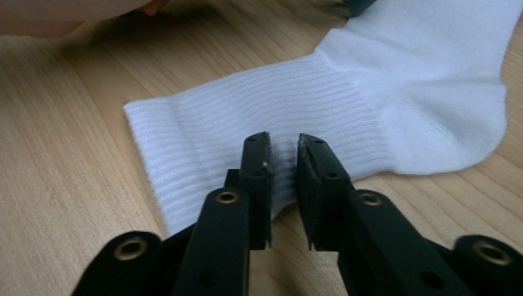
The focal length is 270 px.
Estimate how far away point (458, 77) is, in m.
0.126
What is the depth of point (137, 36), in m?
0.154
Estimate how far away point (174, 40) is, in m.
0.153
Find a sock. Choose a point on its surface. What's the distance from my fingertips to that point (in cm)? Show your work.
Where the fingertips would meet: at (282, 163), depth: about 11.2 cm
Sock: at (392, 93), depth: about 12.0 cm
Ahead = object depth - fingertip depth = 12.0 - 11.2 = 0.8 cm
Right of the fingertips: about 5.0 cm
Down from the fingertips: about -3.1 cm
Distance = sqrt(ahead^2 + right^2 + down^2) = sqrt(0.8^2 + 5.0^2 + (-3.1)^2) = 5.9 cm
